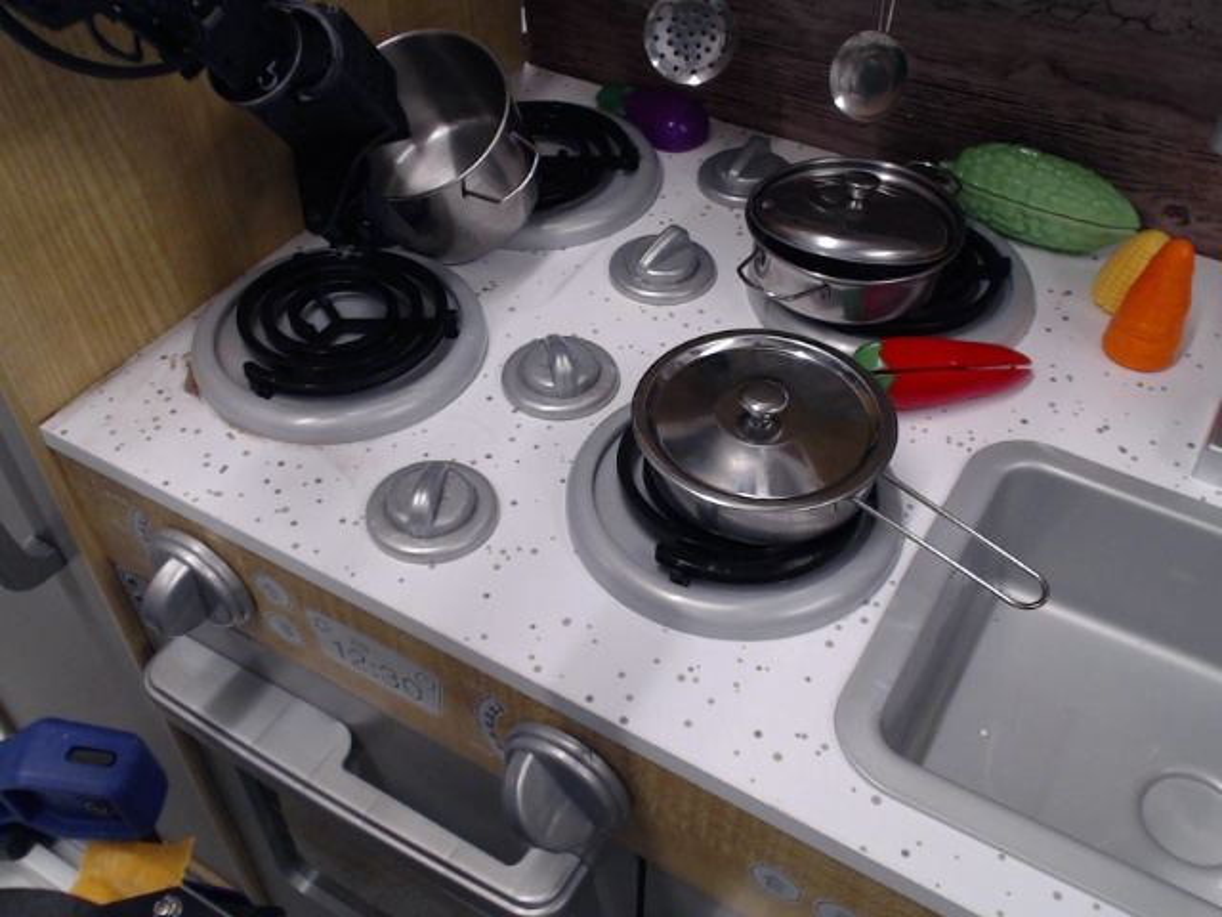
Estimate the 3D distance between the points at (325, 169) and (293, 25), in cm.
5.9
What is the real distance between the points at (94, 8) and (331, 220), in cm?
16.6
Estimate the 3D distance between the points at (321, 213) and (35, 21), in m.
0.164
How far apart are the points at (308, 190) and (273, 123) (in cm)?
3.1
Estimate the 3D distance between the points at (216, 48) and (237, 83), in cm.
2.0
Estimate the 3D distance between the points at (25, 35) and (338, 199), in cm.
16.5
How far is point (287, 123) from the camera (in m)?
0.460
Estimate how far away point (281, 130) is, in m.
0.467
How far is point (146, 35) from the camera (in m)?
0.363
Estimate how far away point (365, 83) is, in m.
0.448
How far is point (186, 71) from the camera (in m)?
0.412
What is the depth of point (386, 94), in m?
0.468
